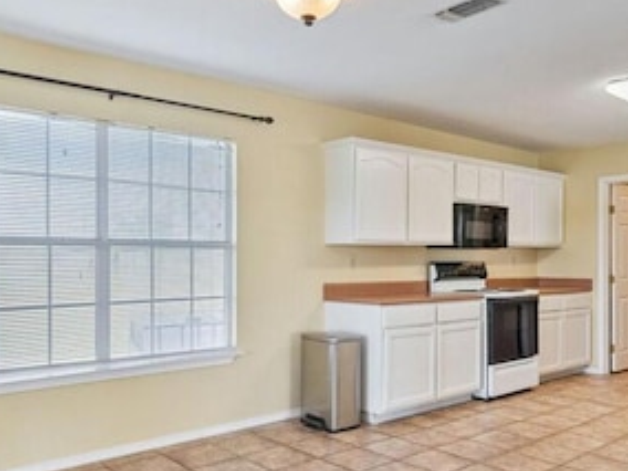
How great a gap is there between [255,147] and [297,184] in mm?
468

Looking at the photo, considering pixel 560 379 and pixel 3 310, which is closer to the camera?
pixel 3 310

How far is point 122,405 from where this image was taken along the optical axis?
158 inches

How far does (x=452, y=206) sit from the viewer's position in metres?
5.68

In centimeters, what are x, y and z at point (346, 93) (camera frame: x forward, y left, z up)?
(480, -25, 108)

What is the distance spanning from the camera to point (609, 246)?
6.64m

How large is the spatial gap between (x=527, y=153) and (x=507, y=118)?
1.77m

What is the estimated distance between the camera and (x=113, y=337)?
3.98 m

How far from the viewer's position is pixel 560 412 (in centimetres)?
502

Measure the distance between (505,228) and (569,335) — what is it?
1309 mm

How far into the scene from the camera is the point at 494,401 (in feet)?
17.8

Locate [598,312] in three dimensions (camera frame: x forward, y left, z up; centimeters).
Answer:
(664, -305, -83)

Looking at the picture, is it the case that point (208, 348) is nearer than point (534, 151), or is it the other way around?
point (208, 348)

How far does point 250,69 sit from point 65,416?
2.49m

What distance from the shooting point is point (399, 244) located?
536 cm

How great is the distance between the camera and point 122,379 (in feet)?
13.1

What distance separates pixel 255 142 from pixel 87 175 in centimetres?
129

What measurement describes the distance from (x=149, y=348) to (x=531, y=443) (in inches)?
104

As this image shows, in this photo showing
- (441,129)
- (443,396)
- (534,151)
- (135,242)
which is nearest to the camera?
(135,242)

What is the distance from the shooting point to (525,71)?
4.17m

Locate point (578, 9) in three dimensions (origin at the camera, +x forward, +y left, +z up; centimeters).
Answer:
(312, -133, 113)

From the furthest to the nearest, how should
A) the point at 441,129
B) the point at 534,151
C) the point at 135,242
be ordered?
the point at 534,151
the point at 441,129
the point at 135,242

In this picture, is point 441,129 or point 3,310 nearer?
point 3,310
